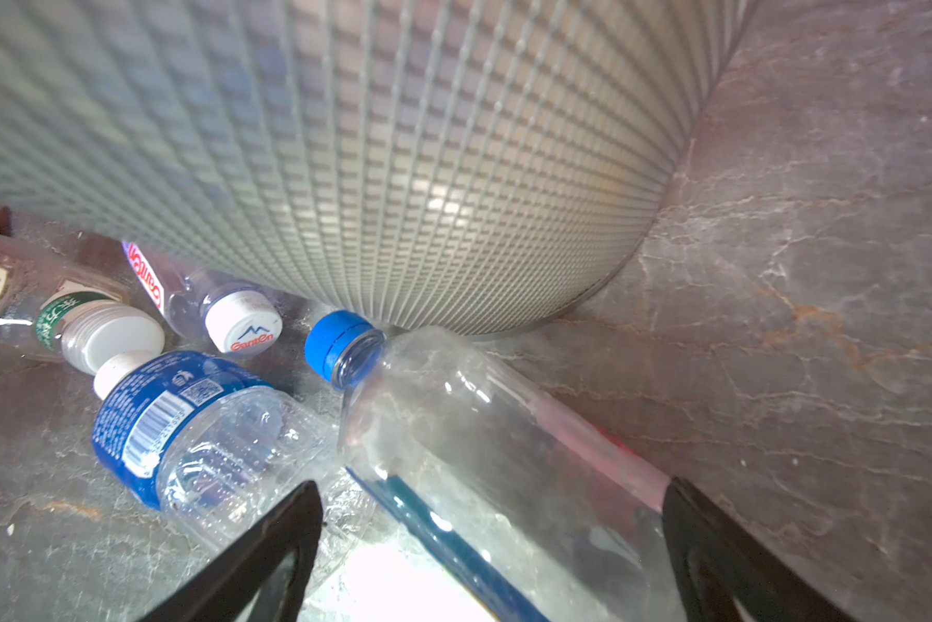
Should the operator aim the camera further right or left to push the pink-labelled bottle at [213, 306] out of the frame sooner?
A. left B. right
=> B
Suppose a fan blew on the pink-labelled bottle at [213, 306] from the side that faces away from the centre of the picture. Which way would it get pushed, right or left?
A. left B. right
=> B
